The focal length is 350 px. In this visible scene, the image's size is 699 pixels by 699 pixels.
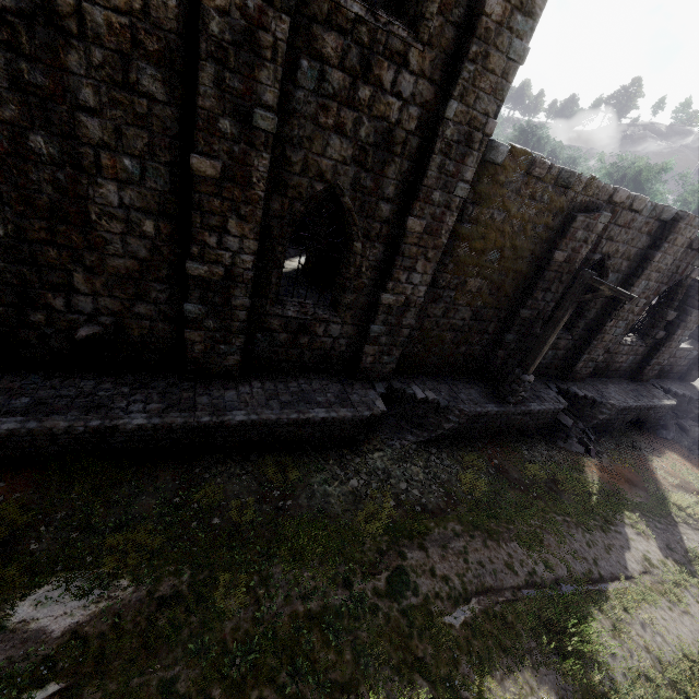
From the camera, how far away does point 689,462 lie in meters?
15.2

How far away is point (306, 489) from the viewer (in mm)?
8195

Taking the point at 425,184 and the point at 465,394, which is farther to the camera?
the point at 465,394

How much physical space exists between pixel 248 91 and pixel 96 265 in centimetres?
443

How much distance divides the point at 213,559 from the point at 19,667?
2530mm

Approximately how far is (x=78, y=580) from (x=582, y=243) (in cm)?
1426

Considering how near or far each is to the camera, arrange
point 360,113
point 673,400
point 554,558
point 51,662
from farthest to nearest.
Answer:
point 673,400 > point 554,558 > point 360,113 > point 51,662

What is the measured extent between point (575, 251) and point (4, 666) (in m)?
14.8

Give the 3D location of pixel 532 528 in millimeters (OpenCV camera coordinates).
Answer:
(4780, 4666, 9133)

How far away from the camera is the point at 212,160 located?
20.5 ft

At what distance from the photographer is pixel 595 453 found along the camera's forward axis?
13.5 m

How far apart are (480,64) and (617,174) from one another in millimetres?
35123

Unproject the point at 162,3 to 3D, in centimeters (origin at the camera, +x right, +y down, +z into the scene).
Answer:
(-282, -520, 526)

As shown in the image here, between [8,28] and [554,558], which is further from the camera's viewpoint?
[554,558]

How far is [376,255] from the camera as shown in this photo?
29.1ft

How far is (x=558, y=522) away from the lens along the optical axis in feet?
31.6

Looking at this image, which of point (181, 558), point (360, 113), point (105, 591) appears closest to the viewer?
point (105, 591)

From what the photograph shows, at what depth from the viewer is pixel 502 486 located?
10.4 meters

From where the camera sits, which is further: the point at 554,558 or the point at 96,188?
the point at 554,558

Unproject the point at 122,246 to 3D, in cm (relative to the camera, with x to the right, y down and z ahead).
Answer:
(-449, -205, 693)

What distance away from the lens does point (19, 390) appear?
7117 millimetres

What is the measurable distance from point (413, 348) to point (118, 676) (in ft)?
31.0

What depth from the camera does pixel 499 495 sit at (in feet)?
32.9
